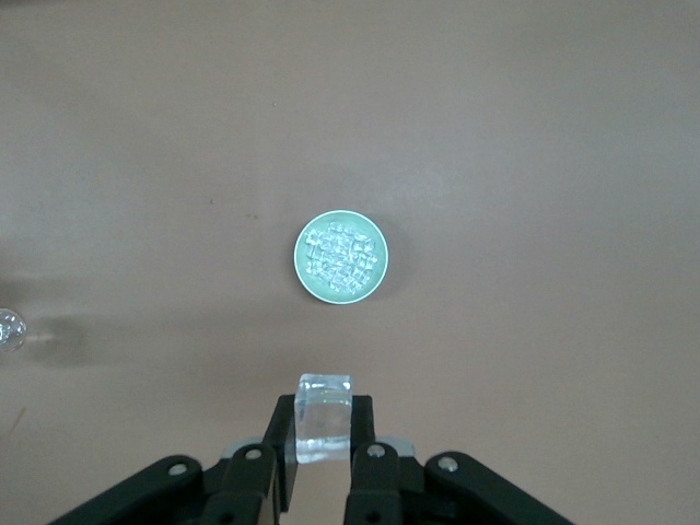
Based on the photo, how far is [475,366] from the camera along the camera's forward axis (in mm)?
675

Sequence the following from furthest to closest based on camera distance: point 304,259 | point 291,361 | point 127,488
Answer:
point 291,361, point 304,259, point 127,488

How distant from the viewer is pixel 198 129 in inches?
25.06

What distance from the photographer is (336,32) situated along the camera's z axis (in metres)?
0.630

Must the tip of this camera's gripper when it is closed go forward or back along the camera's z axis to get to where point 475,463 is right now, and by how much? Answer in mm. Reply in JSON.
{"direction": "back", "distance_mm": 53}

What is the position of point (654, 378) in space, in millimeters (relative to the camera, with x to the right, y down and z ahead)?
(493, 187, 684)

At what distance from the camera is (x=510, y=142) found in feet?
2.132

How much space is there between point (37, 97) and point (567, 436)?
981 mm

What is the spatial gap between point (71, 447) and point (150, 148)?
0.491 metres

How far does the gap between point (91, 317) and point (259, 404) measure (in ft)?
0.968

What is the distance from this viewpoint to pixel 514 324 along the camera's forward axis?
2.201ft

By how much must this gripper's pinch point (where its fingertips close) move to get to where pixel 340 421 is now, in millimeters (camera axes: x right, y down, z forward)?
(7, -8, -25)

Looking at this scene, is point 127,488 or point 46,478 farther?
point 46,478

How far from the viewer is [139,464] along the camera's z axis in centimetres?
67.4

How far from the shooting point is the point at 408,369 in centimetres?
67.2

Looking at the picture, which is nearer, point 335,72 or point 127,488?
point 127,488

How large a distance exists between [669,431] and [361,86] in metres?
0.747

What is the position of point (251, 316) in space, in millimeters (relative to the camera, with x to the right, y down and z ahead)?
(-158, 82, 660)

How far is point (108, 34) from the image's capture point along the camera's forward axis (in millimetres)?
622

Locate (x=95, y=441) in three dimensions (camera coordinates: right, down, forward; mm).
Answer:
(-410, 283, 669)

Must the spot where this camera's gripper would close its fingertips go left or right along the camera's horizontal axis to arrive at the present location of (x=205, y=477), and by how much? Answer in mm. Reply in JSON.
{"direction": "left", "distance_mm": 29}

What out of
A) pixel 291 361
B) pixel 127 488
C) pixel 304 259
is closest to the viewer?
pixel 127 488

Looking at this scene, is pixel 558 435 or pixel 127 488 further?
pixel 558 435

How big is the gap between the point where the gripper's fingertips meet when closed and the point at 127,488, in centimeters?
7.7

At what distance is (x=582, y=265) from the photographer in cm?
66.6

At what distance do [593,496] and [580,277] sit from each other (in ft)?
1.210

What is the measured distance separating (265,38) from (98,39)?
0.246 metres
